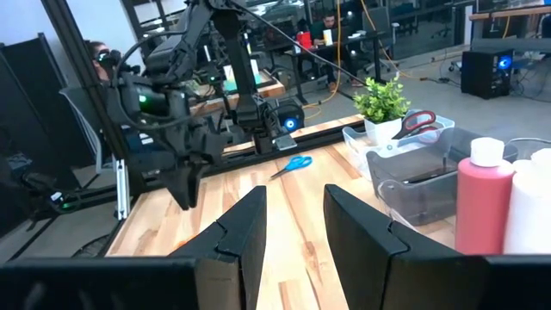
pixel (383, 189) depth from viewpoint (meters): 0.382
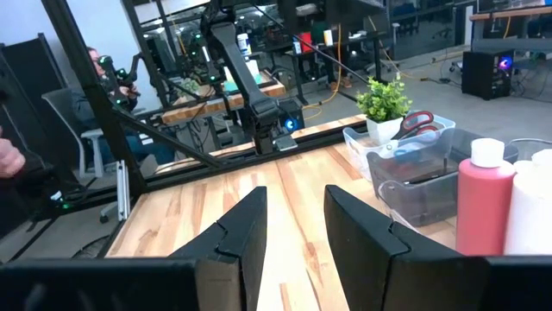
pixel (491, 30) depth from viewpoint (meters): 3.237
